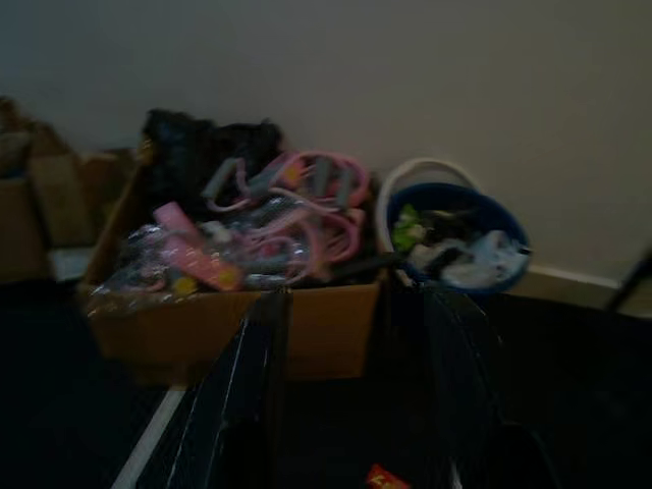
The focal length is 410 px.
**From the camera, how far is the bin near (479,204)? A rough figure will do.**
91 cm.

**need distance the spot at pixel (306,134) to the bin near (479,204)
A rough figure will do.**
41 cm.

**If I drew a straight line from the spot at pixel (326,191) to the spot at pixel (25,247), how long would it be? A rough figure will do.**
73 cm.

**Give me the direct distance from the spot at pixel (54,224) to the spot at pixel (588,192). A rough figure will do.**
121 cm.

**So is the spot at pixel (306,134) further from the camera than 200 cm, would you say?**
No.

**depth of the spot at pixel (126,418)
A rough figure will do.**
83 cm.

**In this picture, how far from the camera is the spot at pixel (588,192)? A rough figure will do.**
91 cm.

